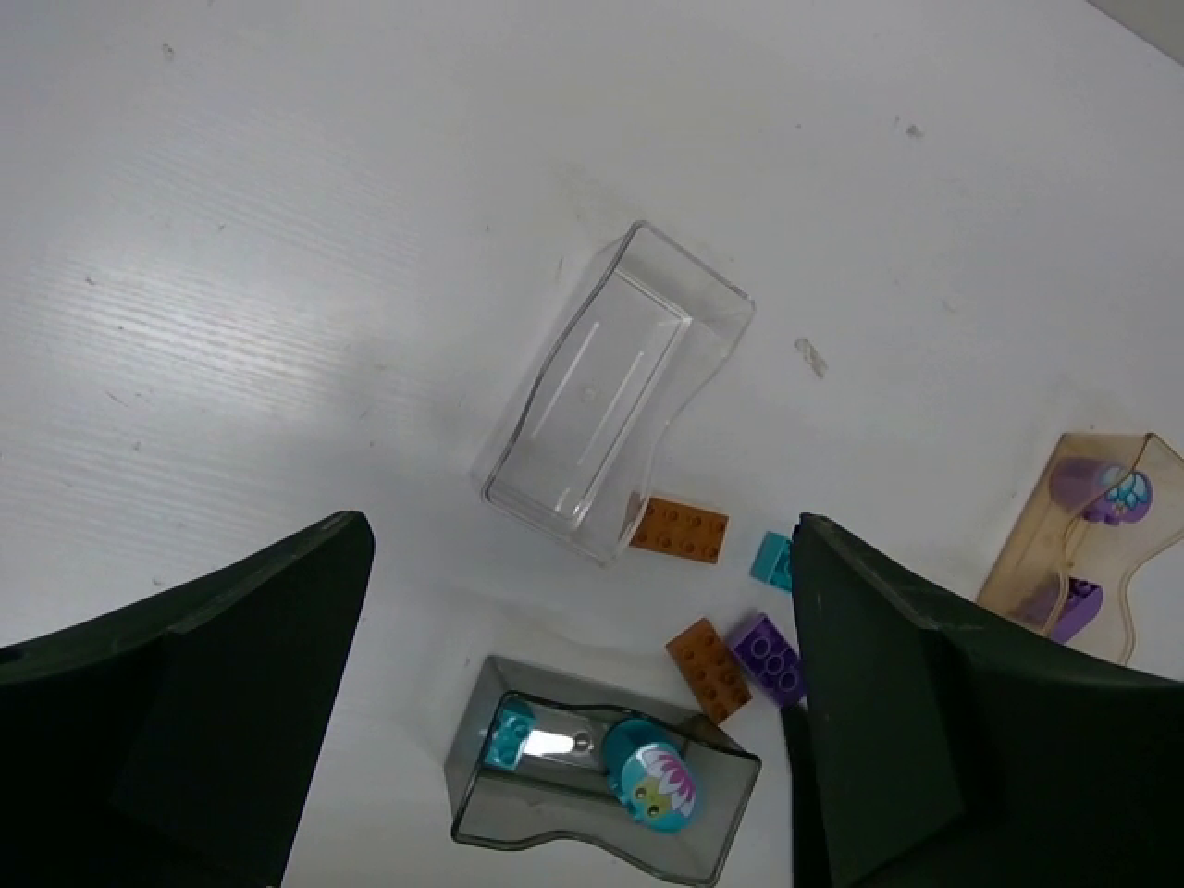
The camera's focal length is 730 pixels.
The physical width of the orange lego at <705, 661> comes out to 3.2 centimetres.
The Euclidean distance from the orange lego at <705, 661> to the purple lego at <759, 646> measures 3.5 centimetres.
